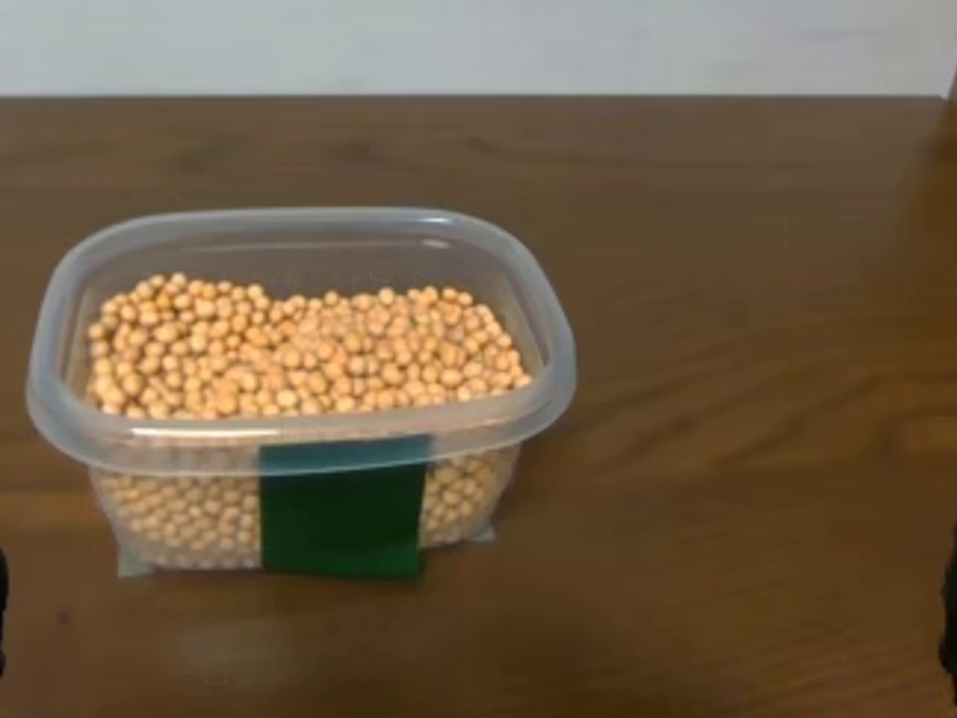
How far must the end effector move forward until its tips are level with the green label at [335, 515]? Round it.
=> 6 inches
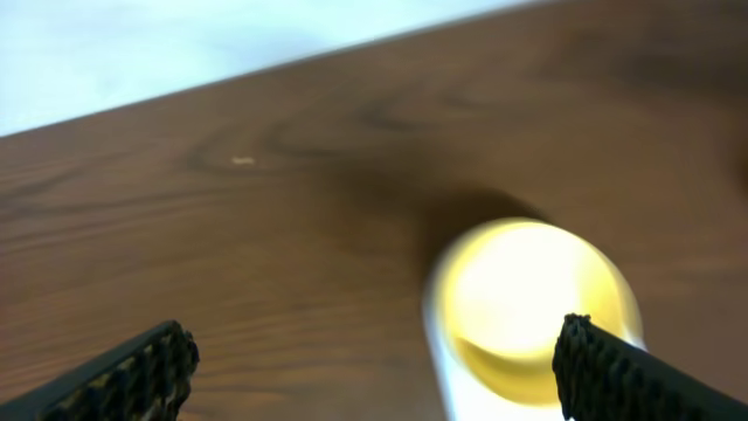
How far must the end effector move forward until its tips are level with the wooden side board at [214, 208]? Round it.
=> 10 inches
